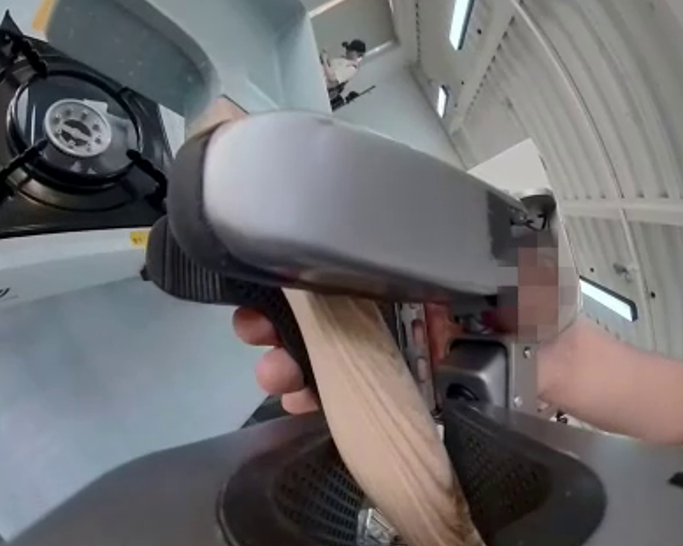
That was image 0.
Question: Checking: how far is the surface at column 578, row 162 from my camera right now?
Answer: 1.72 metres

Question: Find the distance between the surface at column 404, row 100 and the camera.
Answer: 4.47 metres

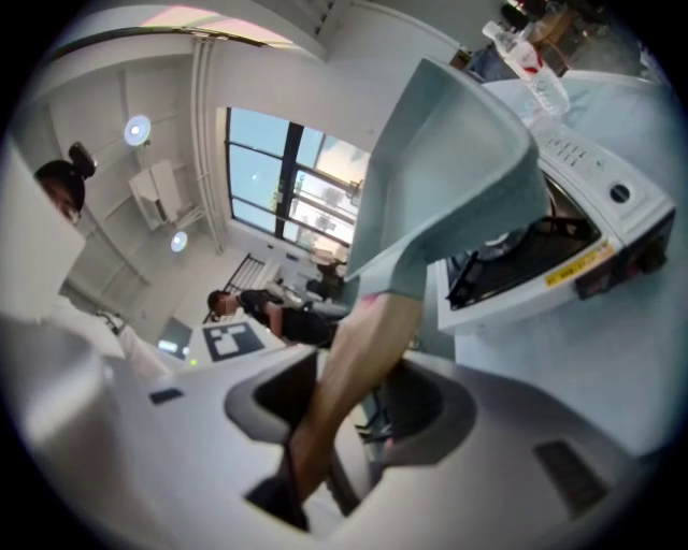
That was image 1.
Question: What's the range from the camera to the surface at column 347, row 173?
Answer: 3.19 metres

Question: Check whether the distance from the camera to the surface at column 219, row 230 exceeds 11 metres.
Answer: Nope

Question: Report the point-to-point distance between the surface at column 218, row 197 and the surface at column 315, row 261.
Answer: 3.67 metres

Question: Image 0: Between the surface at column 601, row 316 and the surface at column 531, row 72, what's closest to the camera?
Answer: The surface at column 531, row 72

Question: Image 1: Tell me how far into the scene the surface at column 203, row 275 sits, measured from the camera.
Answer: 4.56 metres

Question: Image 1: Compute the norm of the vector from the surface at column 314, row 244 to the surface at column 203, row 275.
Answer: 4.20 metres

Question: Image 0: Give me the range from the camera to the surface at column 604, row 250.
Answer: 1.87 metres

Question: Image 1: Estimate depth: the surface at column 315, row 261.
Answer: 4.98 metres

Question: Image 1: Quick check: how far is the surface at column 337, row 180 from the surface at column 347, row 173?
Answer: 0.31 metres

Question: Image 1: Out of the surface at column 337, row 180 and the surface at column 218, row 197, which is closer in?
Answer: The surface at column 337, row 180

